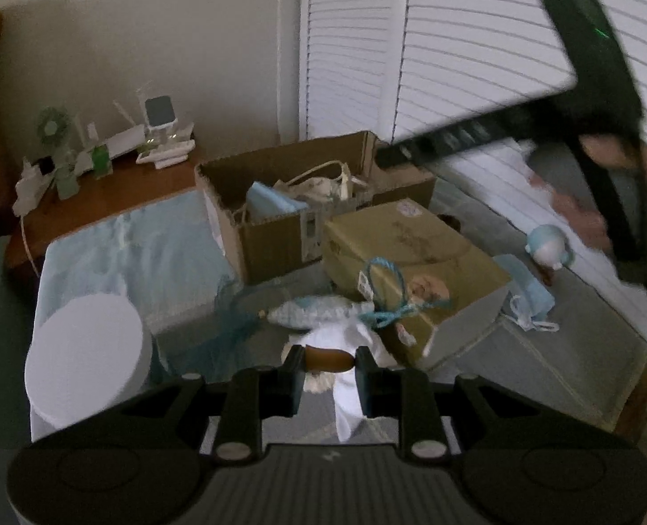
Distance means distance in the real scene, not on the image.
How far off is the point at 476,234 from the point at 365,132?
0.192 metres

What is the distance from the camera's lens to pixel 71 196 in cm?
55.8

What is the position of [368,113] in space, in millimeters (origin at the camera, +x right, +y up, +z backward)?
(95, 323, -663)

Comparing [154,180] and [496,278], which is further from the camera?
[154,180]

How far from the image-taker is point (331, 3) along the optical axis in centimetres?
62.3

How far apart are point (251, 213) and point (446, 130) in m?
0.209

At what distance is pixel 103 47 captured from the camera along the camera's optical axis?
22.71 inches

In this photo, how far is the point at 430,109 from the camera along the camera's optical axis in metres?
0.469

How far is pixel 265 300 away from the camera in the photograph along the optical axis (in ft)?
0.927

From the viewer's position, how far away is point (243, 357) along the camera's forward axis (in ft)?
0.785

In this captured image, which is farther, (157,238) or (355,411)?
(157,238)

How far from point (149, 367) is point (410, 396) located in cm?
15.4

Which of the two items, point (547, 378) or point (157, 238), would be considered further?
point (157, 238)

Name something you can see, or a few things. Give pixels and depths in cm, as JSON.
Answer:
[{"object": "small blue-and-white doll", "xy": [549, 247], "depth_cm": 30.0}, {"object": "closed tan box", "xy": [424, 252], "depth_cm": 23.9}, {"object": "white-lidded jar", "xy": [84, 354], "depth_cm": 15.5}, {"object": "white cloth toy", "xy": [348, 403], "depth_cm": 19.1}, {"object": "table", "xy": [558, 376], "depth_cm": 21.6}]

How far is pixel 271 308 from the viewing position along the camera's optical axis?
0.275m

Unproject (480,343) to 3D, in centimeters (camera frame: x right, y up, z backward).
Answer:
(12.9, -6.7, -24.7)

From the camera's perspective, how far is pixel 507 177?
388mm

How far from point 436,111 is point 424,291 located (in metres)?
0.374
